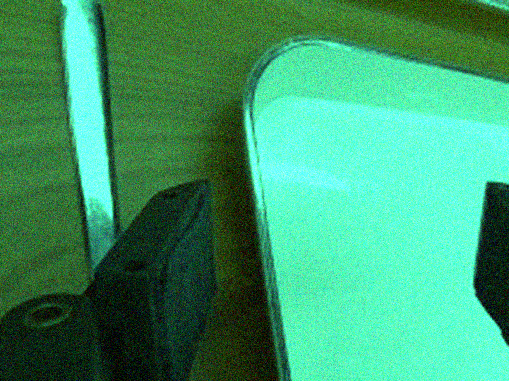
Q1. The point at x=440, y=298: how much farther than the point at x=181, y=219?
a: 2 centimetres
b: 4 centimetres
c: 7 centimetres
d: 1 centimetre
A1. c

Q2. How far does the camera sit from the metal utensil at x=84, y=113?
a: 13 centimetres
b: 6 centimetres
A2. a

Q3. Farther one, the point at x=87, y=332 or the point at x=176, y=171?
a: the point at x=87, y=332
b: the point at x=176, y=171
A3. b

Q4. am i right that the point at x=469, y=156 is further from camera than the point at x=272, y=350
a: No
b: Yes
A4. b

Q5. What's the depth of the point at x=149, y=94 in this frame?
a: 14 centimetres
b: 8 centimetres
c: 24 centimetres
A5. a

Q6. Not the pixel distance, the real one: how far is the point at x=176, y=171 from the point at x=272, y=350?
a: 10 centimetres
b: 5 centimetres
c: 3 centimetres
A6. b

